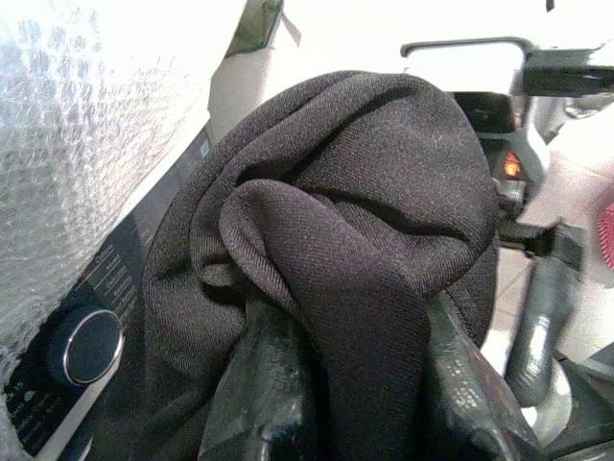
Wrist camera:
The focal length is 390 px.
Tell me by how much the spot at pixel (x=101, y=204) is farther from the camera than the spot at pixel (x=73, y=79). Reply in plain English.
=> The distance from the camera to the spot at pixel (x=101, y=204) exceeds that to the spot at pixel (x=73, y=79) by 2.7 inches.
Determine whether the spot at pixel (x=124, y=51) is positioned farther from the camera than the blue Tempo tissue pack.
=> This photo doesn't show any blue Tempo tissue pack.
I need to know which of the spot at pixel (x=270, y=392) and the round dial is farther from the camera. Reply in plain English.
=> Looking at the spot at pixel (x=270, y=392) and the round dial, the one further back is the round dial.
